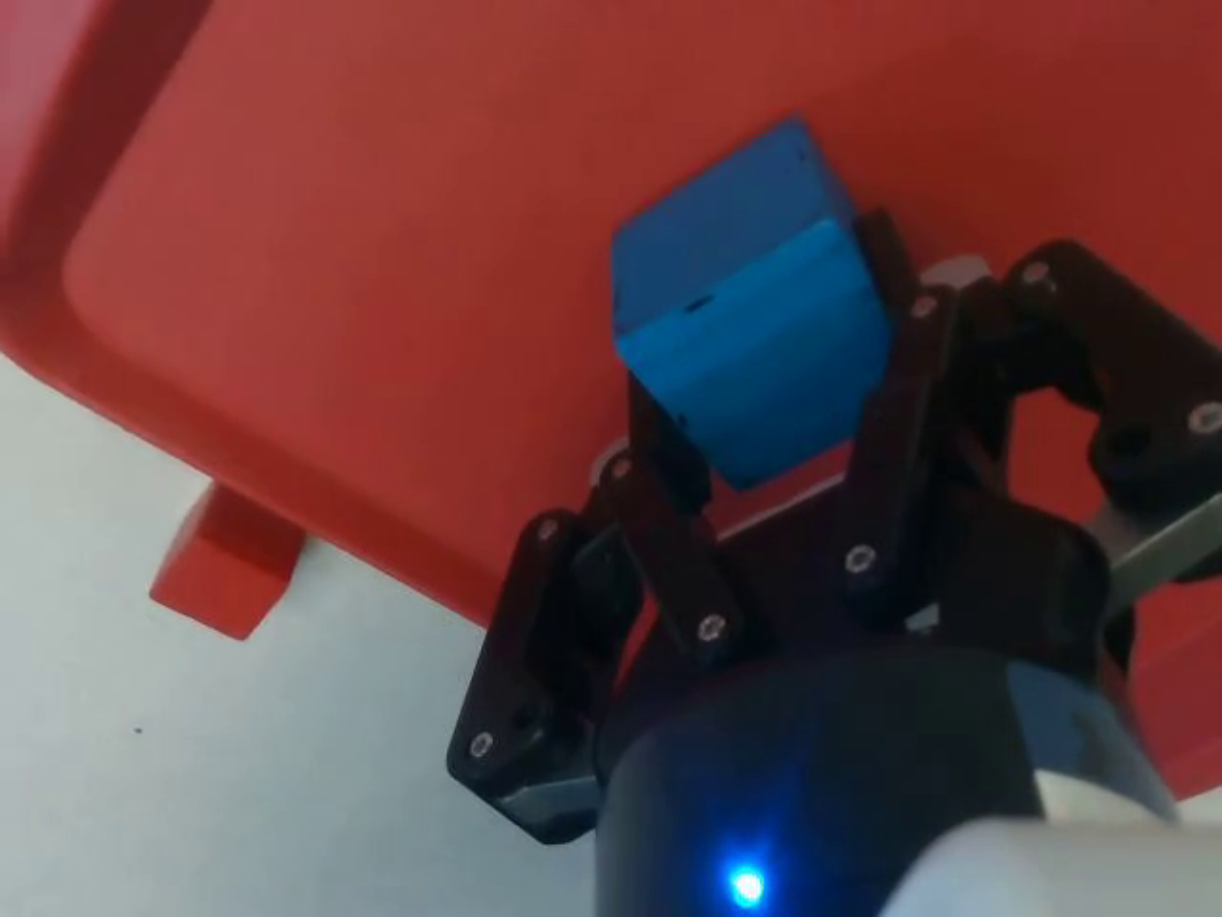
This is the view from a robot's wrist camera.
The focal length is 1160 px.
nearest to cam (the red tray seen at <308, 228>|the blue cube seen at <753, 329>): The blue cube.
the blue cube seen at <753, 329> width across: 4.8 cm.
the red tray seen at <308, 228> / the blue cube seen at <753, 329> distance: 11.6 cm.
